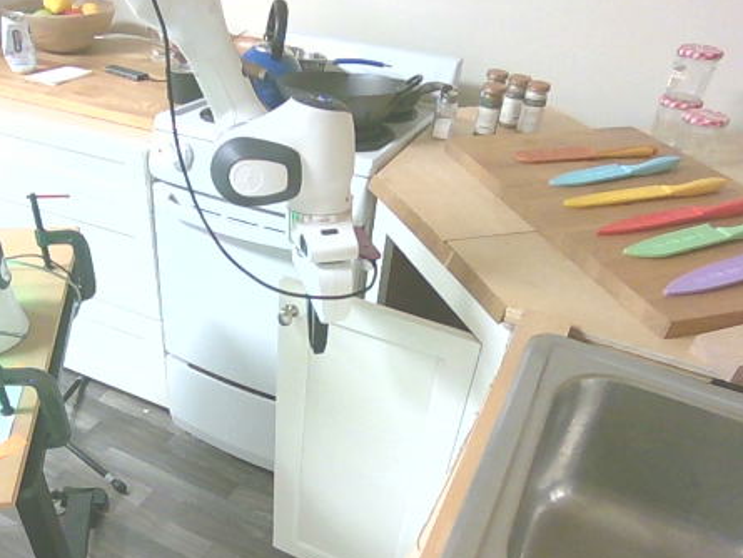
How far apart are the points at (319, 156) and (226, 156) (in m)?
0.110
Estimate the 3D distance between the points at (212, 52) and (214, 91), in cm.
4.7
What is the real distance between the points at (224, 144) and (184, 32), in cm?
13.1
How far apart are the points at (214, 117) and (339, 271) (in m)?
0.270
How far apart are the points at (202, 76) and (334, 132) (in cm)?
19.4
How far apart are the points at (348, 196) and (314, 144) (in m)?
0.084
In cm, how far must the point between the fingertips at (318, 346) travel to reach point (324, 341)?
2.0
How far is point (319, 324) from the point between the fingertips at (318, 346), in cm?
4.9
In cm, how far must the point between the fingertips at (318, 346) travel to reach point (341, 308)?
15.3
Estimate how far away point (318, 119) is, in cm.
75.9
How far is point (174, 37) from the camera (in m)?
0.761
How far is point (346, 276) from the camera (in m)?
0.807
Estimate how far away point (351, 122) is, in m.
0.779
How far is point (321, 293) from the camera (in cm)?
80.9
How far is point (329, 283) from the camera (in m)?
0.805
